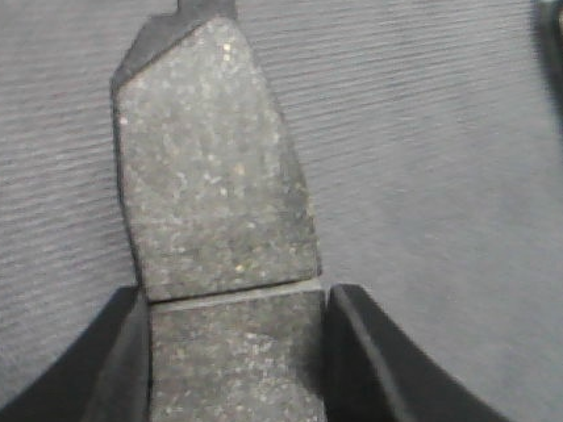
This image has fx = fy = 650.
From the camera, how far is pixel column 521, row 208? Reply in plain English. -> 29.5 cm or so.
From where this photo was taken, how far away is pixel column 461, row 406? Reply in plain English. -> Around 8.2 cm.
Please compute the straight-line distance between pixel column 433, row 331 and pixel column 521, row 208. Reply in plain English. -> 7.6 cm or so.
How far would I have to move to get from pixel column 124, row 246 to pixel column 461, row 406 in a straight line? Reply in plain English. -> Close to 12.8 cm.
